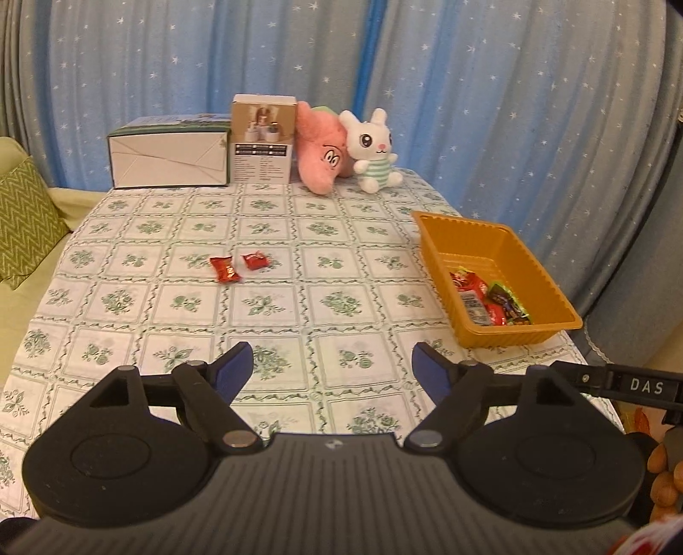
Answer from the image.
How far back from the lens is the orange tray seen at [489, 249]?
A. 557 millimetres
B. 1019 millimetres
A. 557 millimetres
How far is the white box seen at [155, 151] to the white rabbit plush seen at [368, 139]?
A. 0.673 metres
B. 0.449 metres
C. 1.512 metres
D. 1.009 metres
B. 0.449 metres
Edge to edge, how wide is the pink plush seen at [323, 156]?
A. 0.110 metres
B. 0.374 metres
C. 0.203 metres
A. 0.110 metres
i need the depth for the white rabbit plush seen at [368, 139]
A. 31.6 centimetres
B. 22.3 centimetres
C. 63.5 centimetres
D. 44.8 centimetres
C. 63.5 centimetres
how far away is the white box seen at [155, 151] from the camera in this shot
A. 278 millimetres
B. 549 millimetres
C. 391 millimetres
B. 549 millimetres
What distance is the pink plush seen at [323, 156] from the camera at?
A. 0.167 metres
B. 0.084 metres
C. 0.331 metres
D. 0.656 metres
D. 0.656 metres
